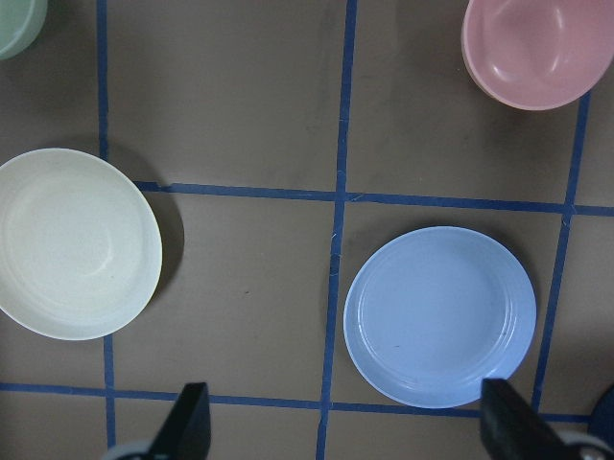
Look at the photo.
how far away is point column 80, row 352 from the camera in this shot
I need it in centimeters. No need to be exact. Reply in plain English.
The camera is separated from point column 80, row 352 by 50 cm.

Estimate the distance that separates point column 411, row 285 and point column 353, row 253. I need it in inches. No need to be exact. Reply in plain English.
Measured point to point, point column 411, row 285 and point column 353, row 253 are 3 in apart.

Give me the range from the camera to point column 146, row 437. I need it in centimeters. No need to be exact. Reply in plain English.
From where the picture was taken, point column 146, row 437 is about 52 cm away.

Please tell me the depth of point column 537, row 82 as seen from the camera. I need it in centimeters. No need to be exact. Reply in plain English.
The camera sees point column 537, row 82 at a depth of 43 cm.

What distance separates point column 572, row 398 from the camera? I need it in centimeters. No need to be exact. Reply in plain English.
Point column 572, row 398 sits 51 cm from the camera.

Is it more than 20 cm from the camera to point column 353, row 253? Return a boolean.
true

